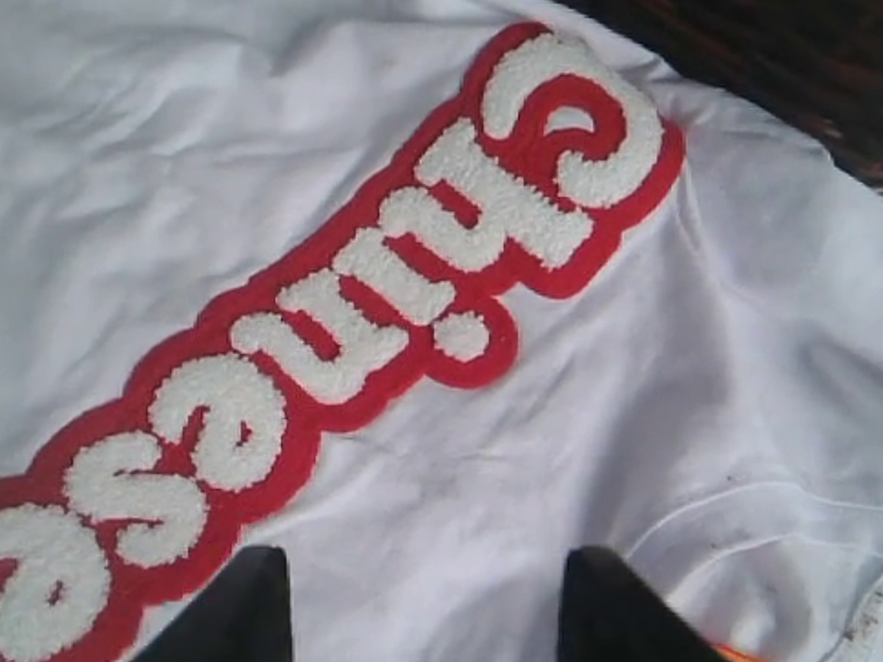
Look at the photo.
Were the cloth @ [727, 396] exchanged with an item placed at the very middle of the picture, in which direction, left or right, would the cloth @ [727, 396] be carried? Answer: Left
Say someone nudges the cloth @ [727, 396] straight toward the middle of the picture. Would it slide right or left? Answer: Left
